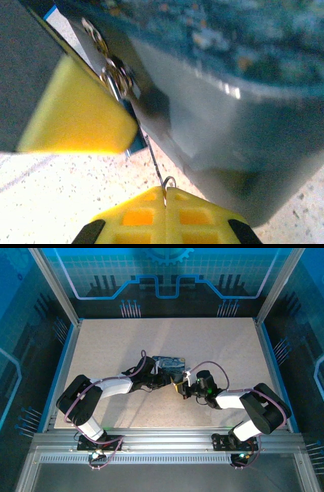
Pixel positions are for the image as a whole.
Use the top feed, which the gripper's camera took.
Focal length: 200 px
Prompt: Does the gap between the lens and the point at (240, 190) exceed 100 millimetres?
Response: no

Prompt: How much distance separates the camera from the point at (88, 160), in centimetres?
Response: 20.2 centimetres

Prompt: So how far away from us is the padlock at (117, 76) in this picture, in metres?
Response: 0.087 metres

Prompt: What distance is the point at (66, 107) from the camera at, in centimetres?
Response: 6.5 centimetres

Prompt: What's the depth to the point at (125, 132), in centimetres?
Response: 8.2 centimetres

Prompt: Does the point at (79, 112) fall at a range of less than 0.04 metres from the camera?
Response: no

